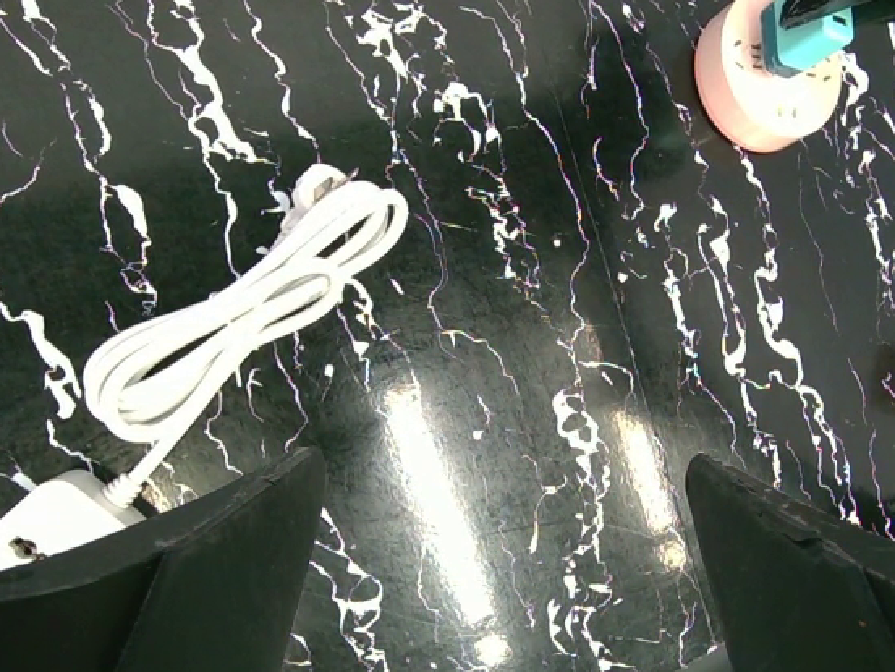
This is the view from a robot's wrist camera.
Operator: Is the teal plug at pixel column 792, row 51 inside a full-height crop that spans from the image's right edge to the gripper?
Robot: yes
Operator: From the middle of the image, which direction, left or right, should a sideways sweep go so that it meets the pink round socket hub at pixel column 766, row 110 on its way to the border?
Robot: right
